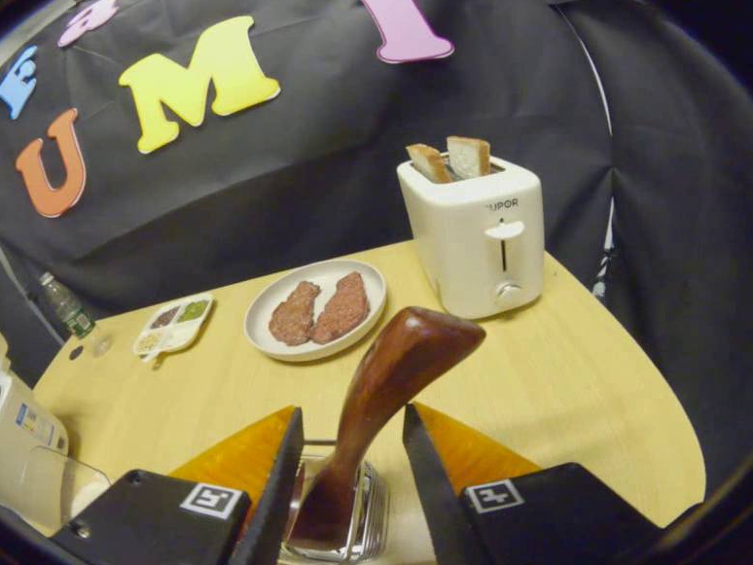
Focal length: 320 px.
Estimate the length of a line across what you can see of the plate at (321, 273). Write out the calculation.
Physical span ≈ 20.3 cm
Edge pixels: (245, 334), (385, 288)
Apparent span = √((385 - 245)² + (334 - 288)²) = 147 px
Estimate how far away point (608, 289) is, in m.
0.682
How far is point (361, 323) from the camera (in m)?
0.380
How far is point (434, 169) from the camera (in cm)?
30.4
